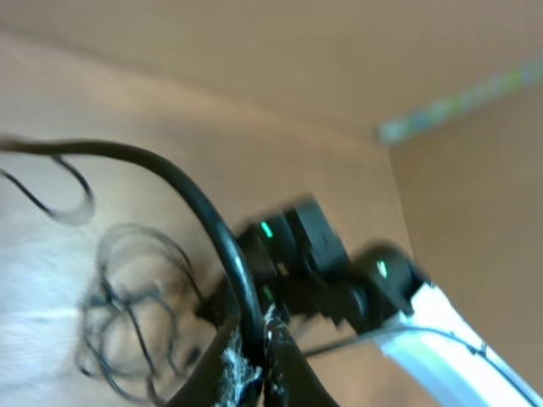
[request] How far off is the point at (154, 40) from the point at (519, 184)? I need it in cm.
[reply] 88.1 cm.
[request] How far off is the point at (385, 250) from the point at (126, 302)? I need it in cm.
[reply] 34.9 cm.
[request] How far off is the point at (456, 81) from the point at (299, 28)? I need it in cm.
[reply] 45.3 cm.
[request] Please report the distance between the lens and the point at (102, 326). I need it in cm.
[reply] 46.8 cm.
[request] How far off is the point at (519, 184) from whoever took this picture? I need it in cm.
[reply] 90.5 cm.
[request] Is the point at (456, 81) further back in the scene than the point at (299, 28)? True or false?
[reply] True.
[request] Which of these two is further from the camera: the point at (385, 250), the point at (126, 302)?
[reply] The point at (126, 302).
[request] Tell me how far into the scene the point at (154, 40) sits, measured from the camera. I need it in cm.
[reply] 54.7 cm.
